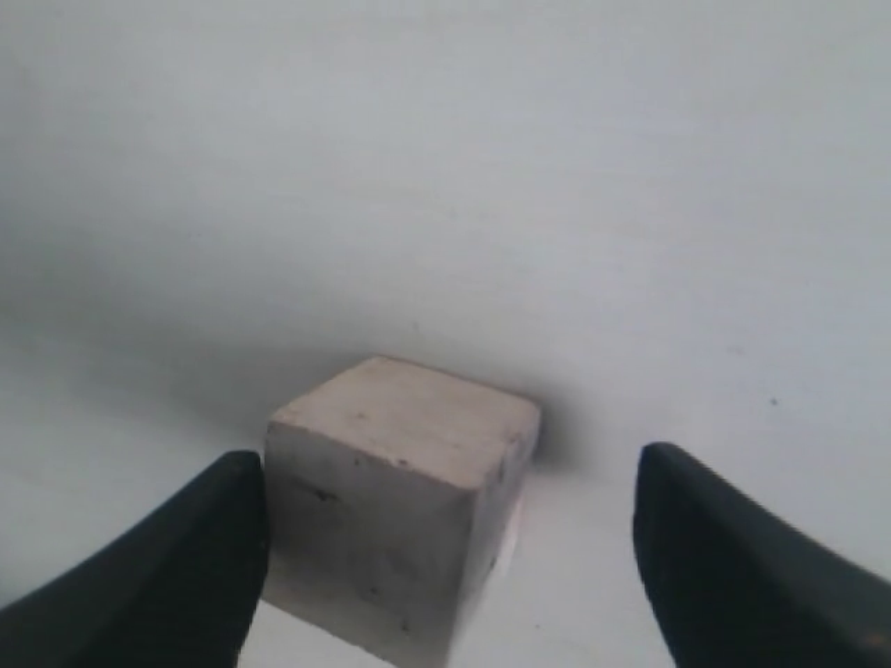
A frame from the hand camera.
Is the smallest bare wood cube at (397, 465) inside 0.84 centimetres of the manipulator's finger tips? No
